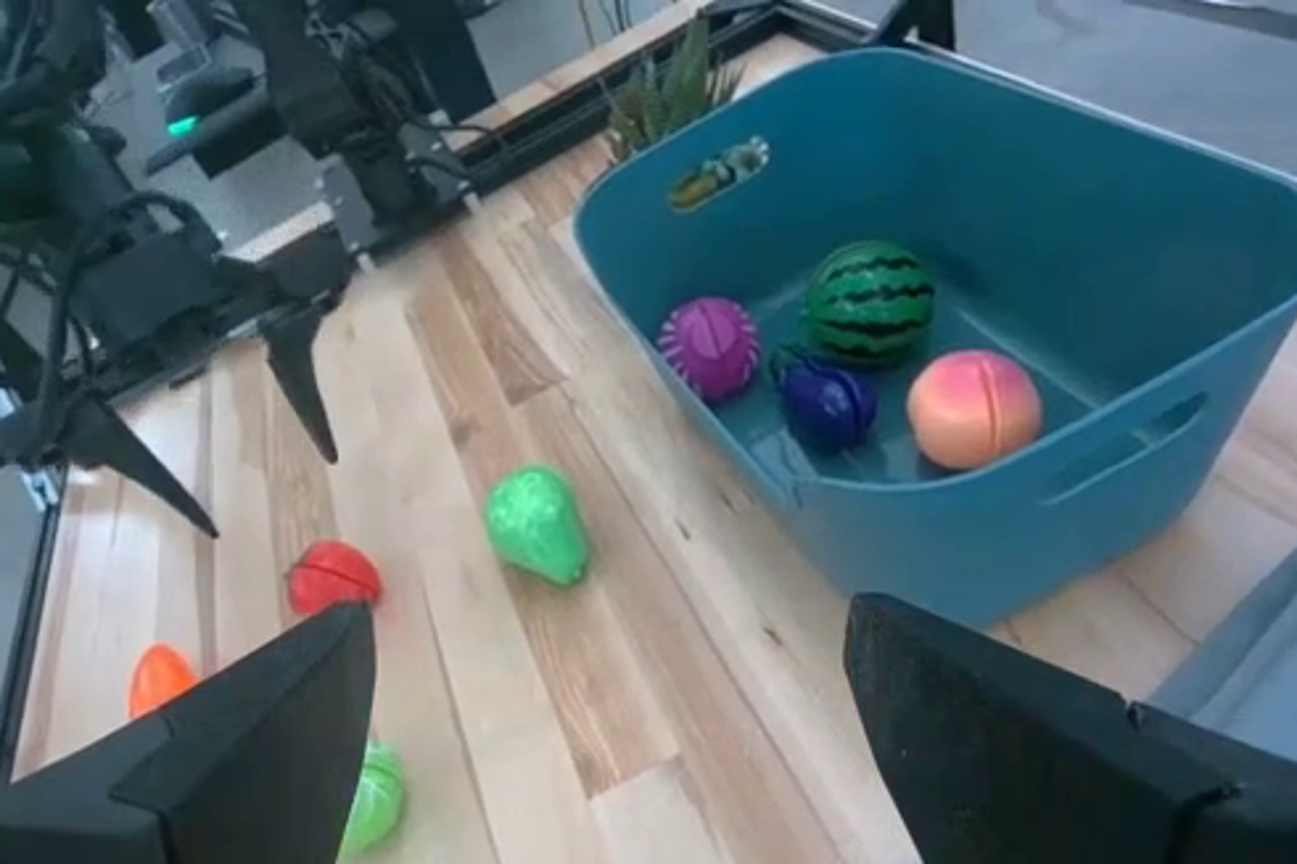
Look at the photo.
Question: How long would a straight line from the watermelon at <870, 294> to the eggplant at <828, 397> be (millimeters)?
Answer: The distance is about 57 mm.

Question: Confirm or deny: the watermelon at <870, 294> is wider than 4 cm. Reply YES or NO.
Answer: YES

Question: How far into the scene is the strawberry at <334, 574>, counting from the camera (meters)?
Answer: Close to 0.456 m.

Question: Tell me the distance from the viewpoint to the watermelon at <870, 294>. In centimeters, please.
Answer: 41.6 cm, roughly.

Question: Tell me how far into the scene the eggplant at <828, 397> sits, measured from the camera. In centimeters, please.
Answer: Roughly 40.8 cm.

